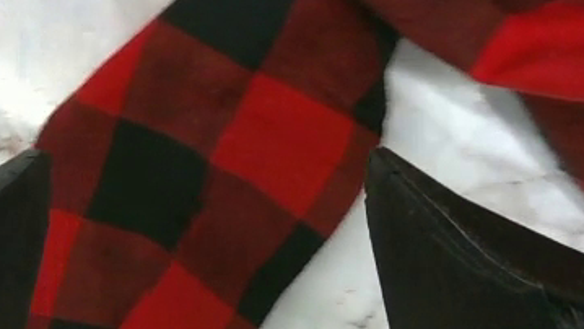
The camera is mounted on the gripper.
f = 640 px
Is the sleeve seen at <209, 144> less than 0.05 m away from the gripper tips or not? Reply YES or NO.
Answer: NO
